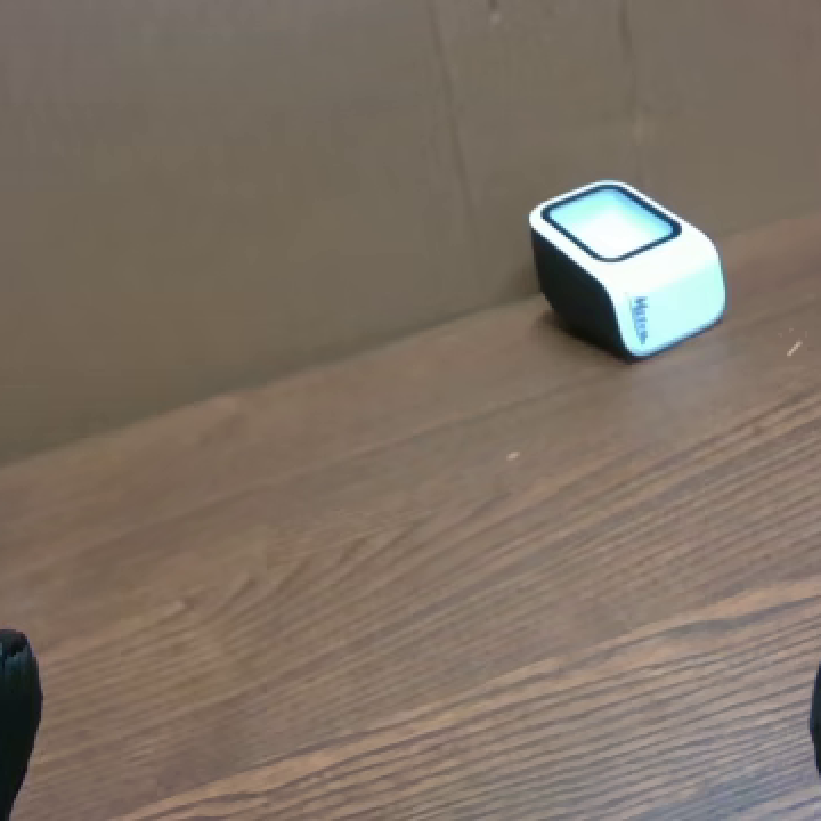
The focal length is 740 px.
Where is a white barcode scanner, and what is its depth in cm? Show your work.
Pixel: (628, 265)
Edges: (551, 302), (696, 230)
Span in the image = √((696 − 551)² + (302 − 230)²) = 162 px
True span ≈ 11.0 cm
Depth = focal length × true span ÷ span in the image = 740 × 11.0 ÷ 162 = 50.2 cm
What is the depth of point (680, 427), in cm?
42.4
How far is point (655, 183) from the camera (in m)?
0.624
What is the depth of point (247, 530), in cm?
44.3
